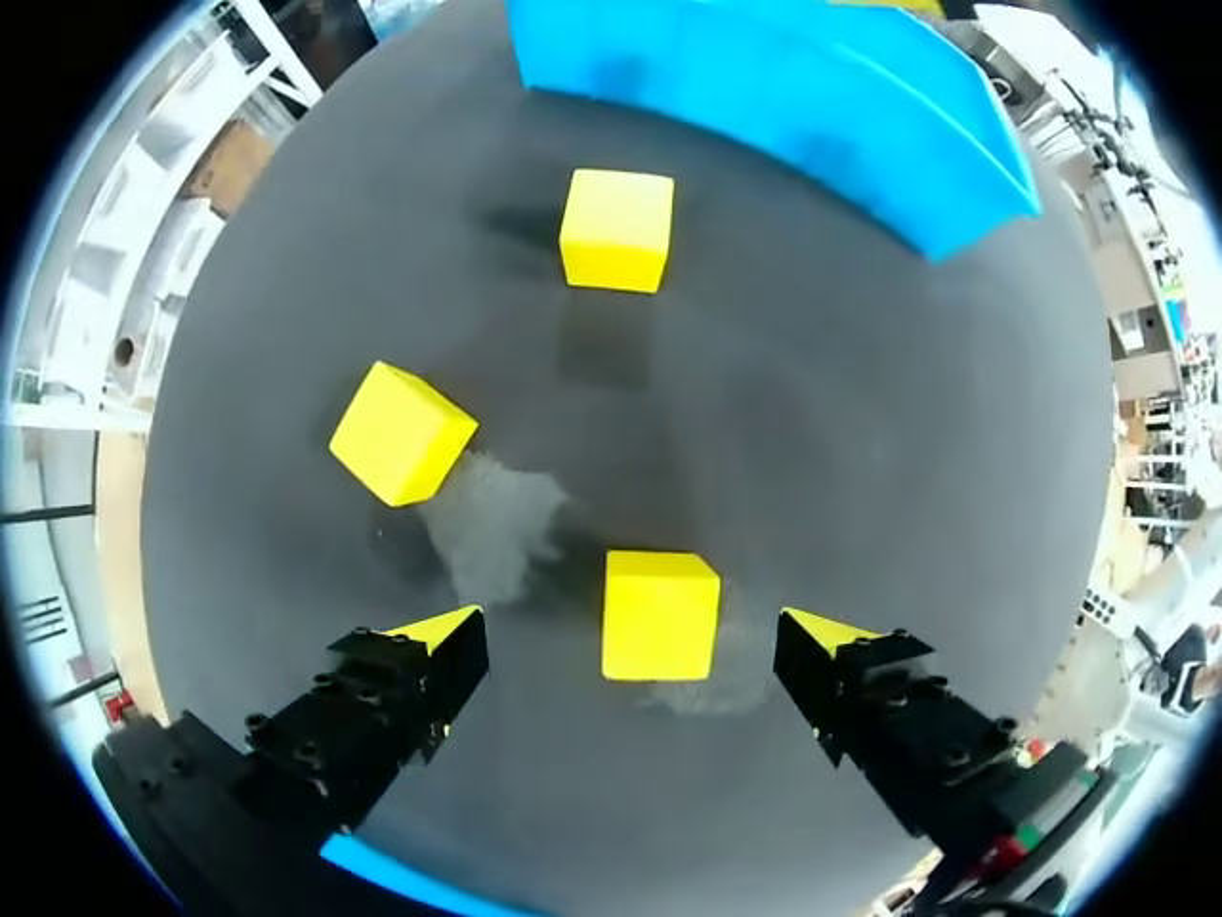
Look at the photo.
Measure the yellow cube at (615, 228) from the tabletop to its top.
1.2 in
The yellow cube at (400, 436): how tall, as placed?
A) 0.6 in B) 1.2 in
B)
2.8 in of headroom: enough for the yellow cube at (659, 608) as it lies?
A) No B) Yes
B)
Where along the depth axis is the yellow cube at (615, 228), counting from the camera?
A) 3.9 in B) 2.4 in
A)
